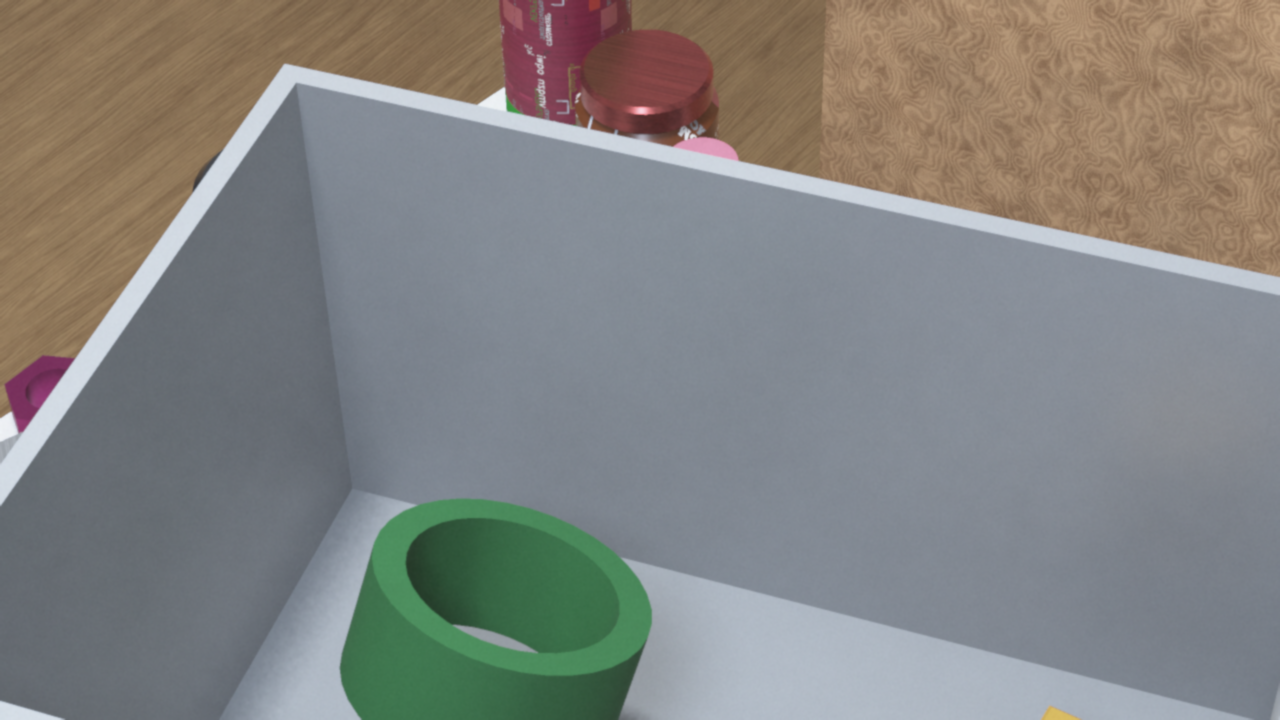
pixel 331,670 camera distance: 103.8 centimeters
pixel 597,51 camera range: 115.6 centimeters
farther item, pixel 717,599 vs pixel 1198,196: pixel 1198,196
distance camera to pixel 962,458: 97.0 centimeters
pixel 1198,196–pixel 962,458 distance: 49.7 centimeters
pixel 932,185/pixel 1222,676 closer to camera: pixel 1222,676
